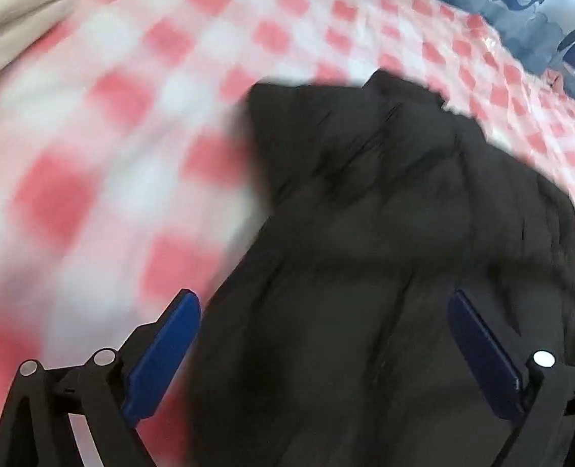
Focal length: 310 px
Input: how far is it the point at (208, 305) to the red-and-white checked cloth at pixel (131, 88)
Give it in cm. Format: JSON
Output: {"estimate_cm": 17.5}
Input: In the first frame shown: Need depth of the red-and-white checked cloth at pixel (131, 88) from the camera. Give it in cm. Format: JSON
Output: {"estimate_cm": 20.8}
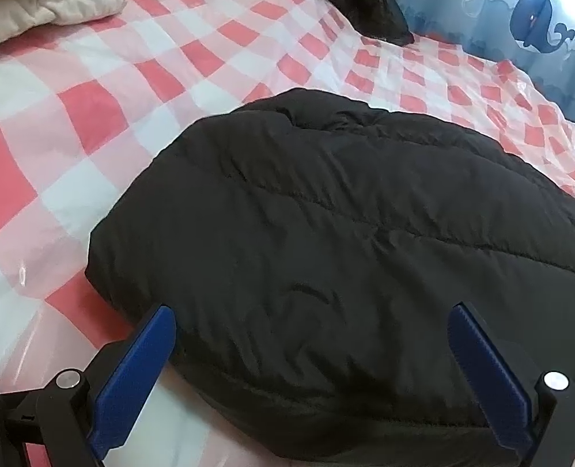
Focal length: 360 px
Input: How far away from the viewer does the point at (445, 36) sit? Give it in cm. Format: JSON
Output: {"estimate_cm": 86.3}
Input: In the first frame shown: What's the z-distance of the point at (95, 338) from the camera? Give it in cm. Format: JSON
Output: {"estimate_cm": 14.3}
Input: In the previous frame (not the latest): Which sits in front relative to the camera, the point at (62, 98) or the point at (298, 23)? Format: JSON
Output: {"estimate": "point at (62, 98)"}
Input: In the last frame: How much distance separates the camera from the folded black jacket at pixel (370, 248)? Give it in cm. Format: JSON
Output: {"estimate_cm": 17.6}
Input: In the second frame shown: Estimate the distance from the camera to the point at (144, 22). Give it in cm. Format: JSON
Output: {"estimate_cm": 31.3}
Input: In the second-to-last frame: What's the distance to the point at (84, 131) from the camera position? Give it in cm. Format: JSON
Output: {"estimate_cm": 16.8}
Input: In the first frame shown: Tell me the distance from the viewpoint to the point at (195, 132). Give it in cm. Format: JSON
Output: {"estimate_cm": 24.6}
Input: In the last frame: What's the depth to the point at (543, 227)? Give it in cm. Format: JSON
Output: {"estimate_cm": 19.5}
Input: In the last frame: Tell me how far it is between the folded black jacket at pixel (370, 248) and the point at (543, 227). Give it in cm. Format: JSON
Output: {"estimate_cm": 13.1}
